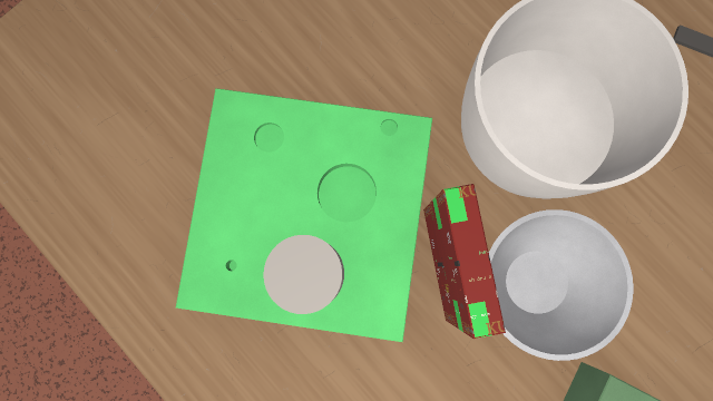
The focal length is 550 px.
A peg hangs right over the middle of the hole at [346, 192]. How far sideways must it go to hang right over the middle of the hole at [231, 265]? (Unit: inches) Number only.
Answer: 4
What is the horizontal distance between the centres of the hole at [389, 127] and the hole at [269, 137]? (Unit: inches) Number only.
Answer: 3
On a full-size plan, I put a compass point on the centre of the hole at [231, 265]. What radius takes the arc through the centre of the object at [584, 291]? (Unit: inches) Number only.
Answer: 8
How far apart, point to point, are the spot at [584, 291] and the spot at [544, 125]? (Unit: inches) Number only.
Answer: 5
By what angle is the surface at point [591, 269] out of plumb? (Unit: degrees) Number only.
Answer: 30
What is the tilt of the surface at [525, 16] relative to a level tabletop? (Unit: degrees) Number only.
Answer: 89
